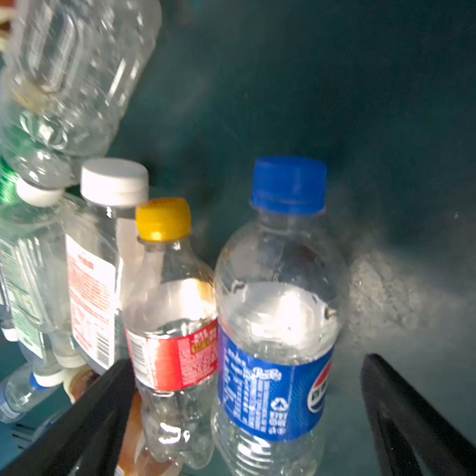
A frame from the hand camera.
Q: For the red label at (175, 354), the stationary target, which direction must the blue label at (273, 395) be moved horizontally in the image?
A: left
Q: Would going 47 millimetres forward take the gripper's fingertips beyond the red label at (175, 354)?
A: yep
